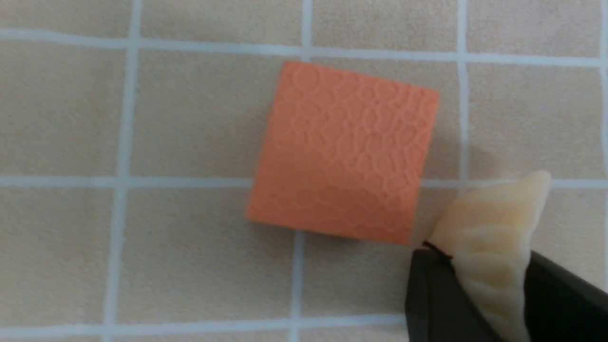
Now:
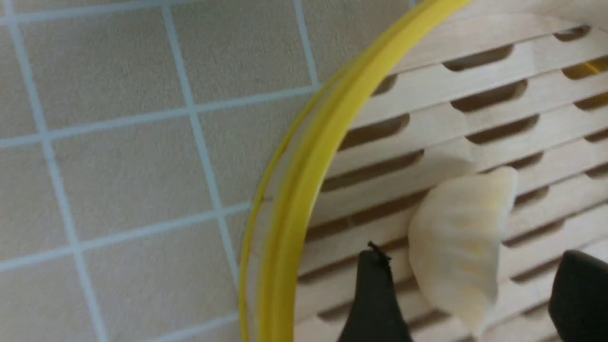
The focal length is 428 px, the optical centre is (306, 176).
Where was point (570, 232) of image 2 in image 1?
out of view
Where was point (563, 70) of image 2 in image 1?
out of view
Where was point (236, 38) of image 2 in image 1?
out of view
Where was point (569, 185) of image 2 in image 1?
out of view
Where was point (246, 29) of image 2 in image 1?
out of view
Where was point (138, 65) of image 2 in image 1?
out of view
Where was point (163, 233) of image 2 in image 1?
out of view
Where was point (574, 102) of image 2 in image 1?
out of view
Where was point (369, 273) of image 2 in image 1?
on the gripper
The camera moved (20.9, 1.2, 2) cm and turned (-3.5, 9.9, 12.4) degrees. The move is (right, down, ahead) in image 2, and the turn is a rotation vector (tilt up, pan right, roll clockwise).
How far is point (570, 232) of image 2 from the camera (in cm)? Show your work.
Same point in image 1: out of view, so can't triangulate
Depth by eye ≈ 16.8 cm
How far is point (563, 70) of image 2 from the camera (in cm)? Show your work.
Same point in image 1: out of view, so can't triangulate
Depth by eye ≈ 17.4 cm
